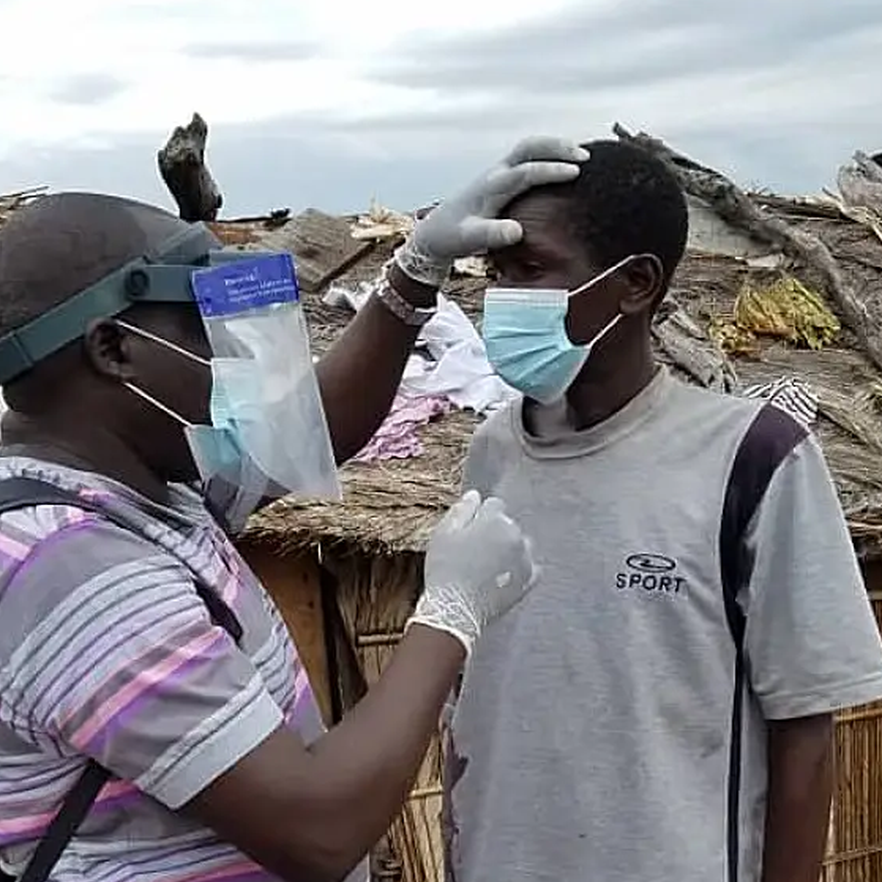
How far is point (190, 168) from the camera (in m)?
5.406
